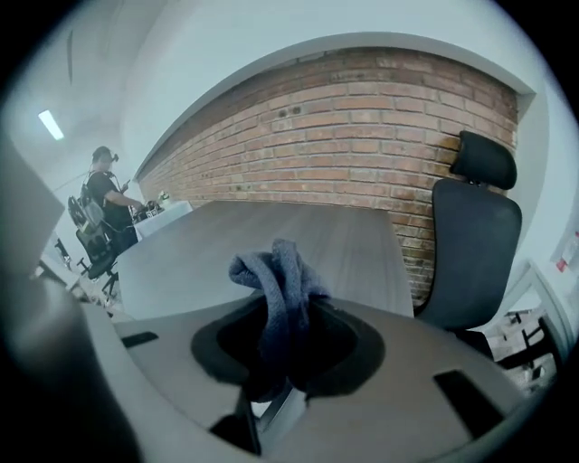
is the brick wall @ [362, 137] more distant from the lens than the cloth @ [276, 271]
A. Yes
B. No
A
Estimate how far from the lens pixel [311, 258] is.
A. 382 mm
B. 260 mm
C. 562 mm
A
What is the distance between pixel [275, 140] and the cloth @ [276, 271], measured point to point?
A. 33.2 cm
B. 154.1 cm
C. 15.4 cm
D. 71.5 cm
D
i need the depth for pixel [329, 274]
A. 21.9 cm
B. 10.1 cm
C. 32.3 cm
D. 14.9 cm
C
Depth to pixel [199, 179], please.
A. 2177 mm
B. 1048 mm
B
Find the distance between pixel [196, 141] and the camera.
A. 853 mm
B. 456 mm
A
